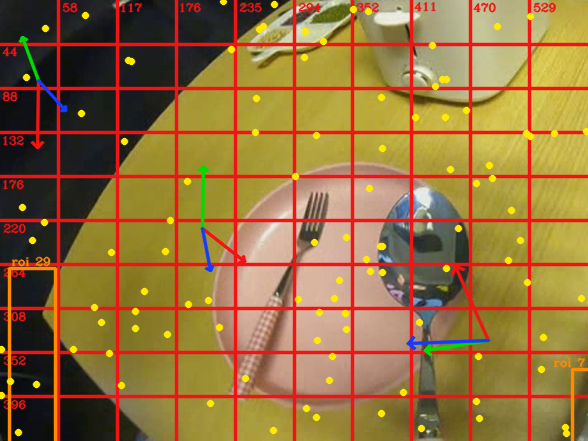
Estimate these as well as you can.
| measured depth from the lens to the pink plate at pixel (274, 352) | 0.298 metres. |
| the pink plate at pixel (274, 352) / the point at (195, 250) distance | 0.159 metres. |
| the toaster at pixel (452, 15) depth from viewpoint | 0.259 metres. |
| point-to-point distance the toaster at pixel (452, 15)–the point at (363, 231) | 0.207 metres. |
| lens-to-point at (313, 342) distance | 0.288 metres. |
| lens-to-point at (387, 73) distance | 0.371 metres. |
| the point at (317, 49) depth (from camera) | 0.546 metres. |
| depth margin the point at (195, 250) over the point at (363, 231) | 0.089 metres. |
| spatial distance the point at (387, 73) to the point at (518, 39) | 0.127 metres. |
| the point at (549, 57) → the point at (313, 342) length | 0.406 metres. |
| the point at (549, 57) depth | 0.357 metres. |
